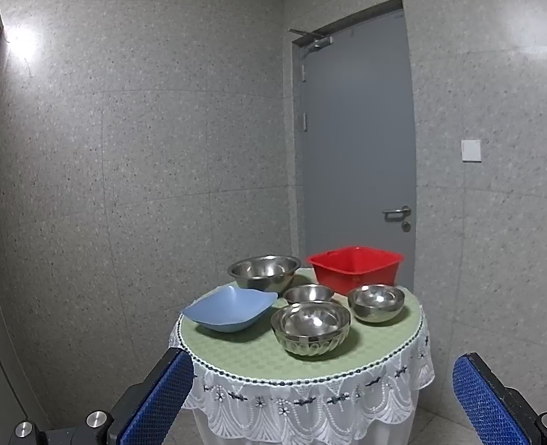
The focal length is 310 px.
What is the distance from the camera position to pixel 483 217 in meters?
1.062

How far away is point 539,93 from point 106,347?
2.396 m

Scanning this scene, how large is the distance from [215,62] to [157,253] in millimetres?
1196

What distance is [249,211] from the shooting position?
6.532 feet

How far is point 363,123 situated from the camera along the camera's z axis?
158.9 centimetres

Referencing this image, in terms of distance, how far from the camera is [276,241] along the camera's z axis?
2112 mm

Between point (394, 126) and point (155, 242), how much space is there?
1.396 m

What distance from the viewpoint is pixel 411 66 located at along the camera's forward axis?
1.261 metres

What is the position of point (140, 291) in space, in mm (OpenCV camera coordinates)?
(-766, 362, 1645)

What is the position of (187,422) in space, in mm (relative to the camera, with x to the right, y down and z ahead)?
(-546, 1122, 1510)

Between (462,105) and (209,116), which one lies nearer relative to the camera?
(462,105)

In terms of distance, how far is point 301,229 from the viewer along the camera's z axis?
2.157 m

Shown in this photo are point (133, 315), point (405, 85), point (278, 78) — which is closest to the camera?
point (405, 85)

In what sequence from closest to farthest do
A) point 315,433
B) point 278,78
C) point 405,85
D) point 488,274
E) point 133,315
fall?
point 315,433, point 488,274, point 405,85, point 133,315, point 278,78

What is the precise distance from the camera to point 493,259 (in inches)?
40.73

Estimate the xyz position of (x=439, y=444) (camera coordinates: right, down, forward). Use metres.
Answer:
(0.779, 1.075, 1.092)

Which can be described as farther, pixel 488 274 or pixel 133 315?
pixel 133 315

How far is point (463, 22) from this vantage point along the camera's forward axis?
3.197 ft

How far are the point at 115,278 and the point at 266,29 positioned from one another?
185.6cm

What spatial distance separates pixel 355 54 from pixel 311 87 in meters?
0.409

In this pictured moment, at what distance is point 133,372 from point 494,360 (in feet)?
6.383

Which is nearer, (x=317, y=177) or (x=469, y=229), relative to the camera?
(x=469, y=229)

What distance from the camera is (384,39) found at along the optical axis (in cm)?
137.7
